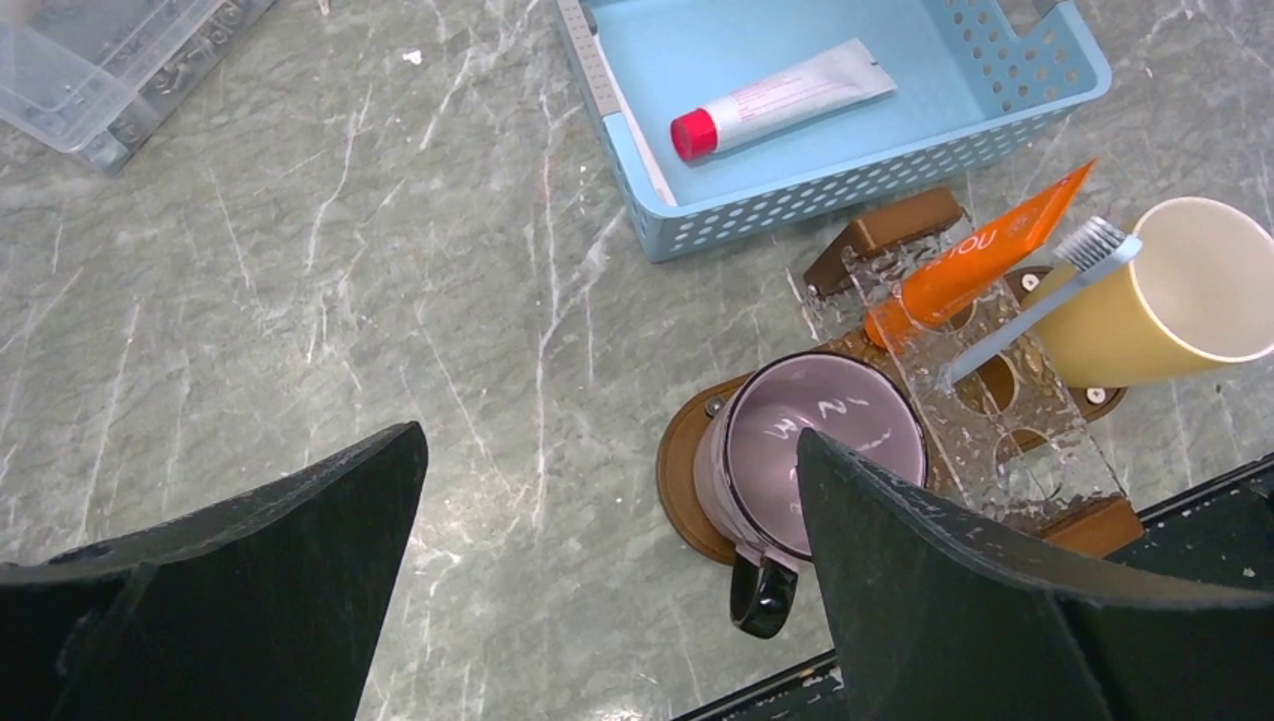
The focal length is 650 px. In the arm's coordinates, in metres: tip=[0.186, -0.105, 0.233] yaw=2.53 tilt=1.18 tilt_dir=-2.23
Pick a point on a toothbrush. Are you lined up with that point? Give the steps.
Toothbrush: at (1037, 308)
Going straight down, the gripper lands at: (573, 509)
Offset right in the image ≈ 0.168 m
Offset up in the image ≈ 0.068 m
Image right, in the arm's axes = (cos(yaw), sin(yaw)) = (cos(2.53), sin(2.53)) = (-0.819, 0.574)
Image up, in the arm's axes = (-sin(yaw), cos(yaw)) = (-0.574, -0.819)
Move = offset right × image right + offset up × image up = 0.168 × (-0.819, 0.574) + 0.068 × (-0.574, -0.819) = (-0.177, 0.041) m
New position = tip + move = (0.186, -0.105) + (-0.177, 0.041) = (0.009, -0.064) m
Distance to move = √((-0.177)² + 0.041²) = 0.182 m
Lined up (within 0.02 m)? 0.182 ≥ 0.02, so no
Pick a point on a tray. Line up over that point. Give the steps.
Tray: at (679, 481)
Going straight down, the gripper lands at: (573, 509)
Offset right in the image ≈ 0.055 m
Offset up in the image ≈ 0.014 m
Image right, in the arm's axes = (cos(yaw), sin(yaw)) = (cos(2.53), sin(2.53)) = (-0.819, 0.574)
Image up, in the arm's axes = (-sin(yaw), cos(yaw)) = (-0.574, -0.819)
Move = offset right × image right + offset up × image up = 0.055 × (-0.819, 0.574) + 0.014 × (-0.574, -0.819) = (-0.053, 0.020) m
New position = tip + move = (0.186, -0.105) + (-0.053, 0.020) = (0.133, -0.085) m
Distance to move = √((-0.053)² + 0.020²) = 0.057 m
Lined up before the move (within 0.02 m)? 0.057 ≥ 0.02, so no
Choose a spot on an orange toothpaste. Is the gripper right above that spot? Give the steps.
Orange toothpaste: at (977, 259)
Going straight down, the gripper lands at: (573, 509)
Offset right in the image ≈ 0.162 m
Offset up in the image ≈ 0.099 m
Image right, in the arm's axes = (cos(yaw), sin(yaw)) = (cos(2.53), sin(2.53)) = (-0.819, 0.574)
Image up, in the arm's axes = (-sin(yaw), cos(yaw)) = (-0.574, -0.819)
Move = offset right × image right + offset up × image up = 0.162 × (-0.819, 0.574) + 0.099 × (-0.574, -0.819) = (-0.190, 0.012) m
New position = tip + move = (0.186, -0.105) + (-0.190, 0.012) = (-0.004, -0.093) m
Distance to move = √((-0.190)² + 0.012²) = 0.190 m
Lined up (within 0.02 m)? 0.190 ≥ 0.02, so no
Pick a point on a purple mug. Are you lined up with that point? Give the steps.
Purple mug: at (766, 436)
Going straight down, the gripper lands at: (573, 509)
Offset right in the image ≈ 0.099 m
Offset up in the image ≈ 0.038 m
Image right, in the arm's axes = (cos(yaw), sin(yaw)) = (cos(2.53), sin(2.53)) = (-0.819, 0.574)
Image up, in the arm's axes = (-sin(yaw), cos(yaw)) = (-0.574, -0.819)
Move = offset right × image right + offset up × image up = 0.099 × (-0.819, 0.574) + 0.038 × (-0.574, -0.819) = (-0.103, 0.026) m
New position = tip + move = (0.186, -0.105) + (-0.103, 0.026) = (0.083, -0.079) m
Distance to move = √((-0.103)² + 0.026²) = 0.106 m
Lined up (within 0.02 m)? 0.106 ≥ 0.02, so no
